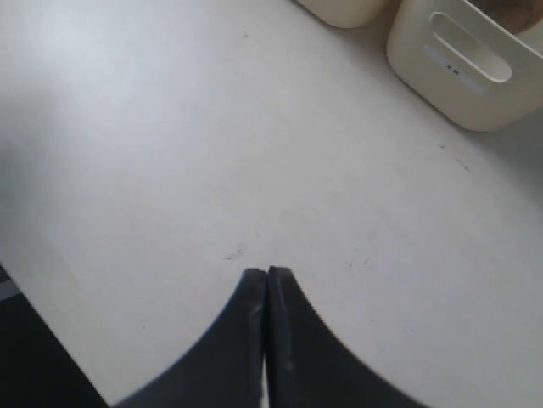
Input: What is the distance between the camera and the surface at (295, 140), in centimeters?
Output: roughly 43.5cm
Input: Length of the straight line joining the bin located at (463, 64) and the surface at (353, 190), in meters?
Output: roughly 0.149m
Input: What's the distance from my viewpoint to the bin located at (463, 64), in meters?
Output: roughly 0.357m
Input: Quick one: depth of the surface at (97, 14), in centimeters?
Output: roughly 47.4cm
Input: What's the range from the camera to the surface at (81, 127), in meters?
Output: roughly 0.434m
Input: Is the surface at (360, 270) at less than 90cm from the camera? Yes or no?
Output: yes
